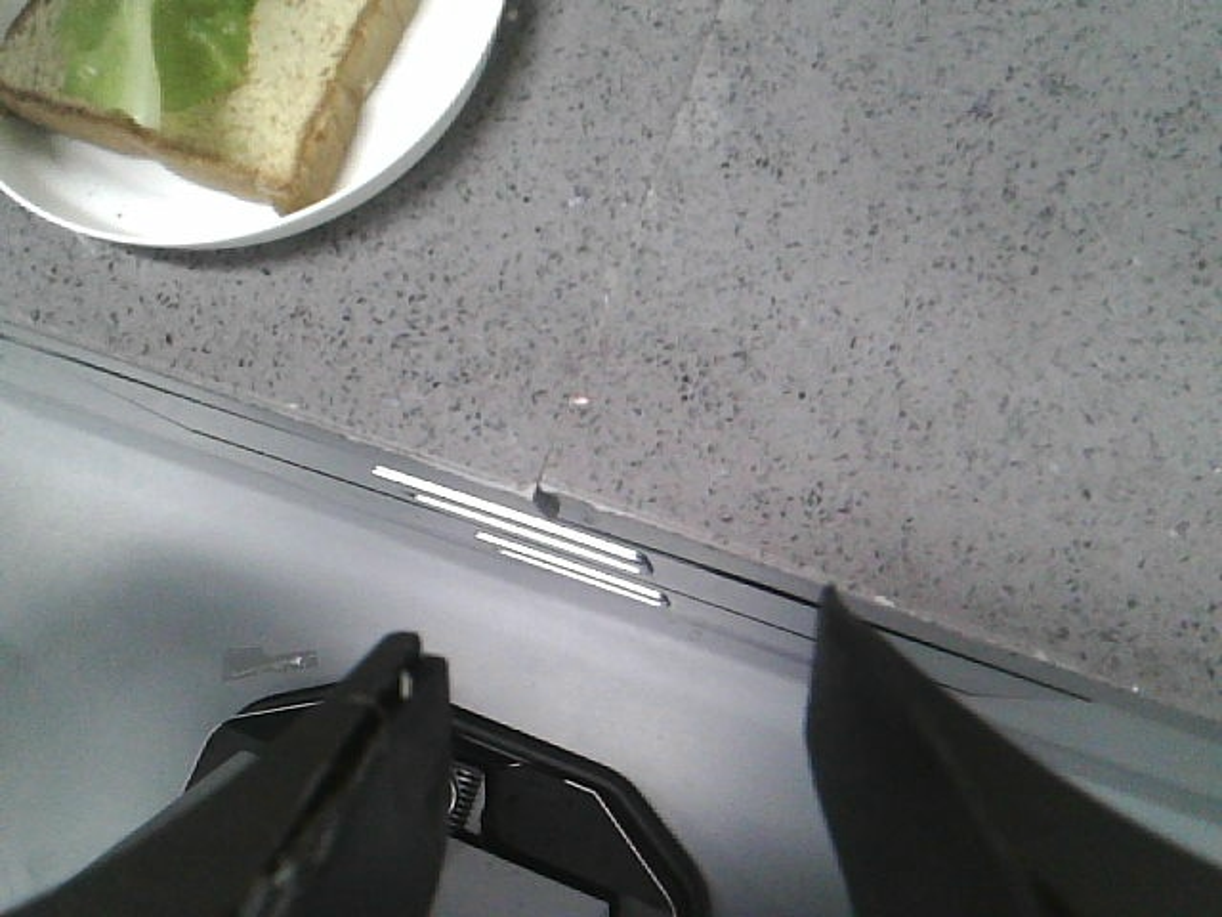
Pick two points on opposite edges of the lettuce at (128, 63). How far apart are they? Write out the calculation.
Actual span ≈ 4.9 cm
Edge pixels: (65, 63), (245, 63)
Span in the image = 245 − 65 = 180 px
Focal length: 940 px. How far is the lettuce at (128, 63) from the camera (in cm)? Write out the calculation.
Distance = focal length × actual span ÷ span in the image = 940 × 4.9 ÷ 180 = 25.6 cm
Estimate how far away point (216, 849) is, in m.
0.07
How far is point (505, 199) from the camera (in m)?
0.28
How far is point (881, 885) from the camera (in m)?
0.09
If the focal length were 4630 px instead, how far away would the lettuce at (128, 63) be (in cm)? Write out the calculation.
Distance = focal length × actual span ÷ span in the image = 4630 × 4.9 ÷ 180 = 126.0 cm
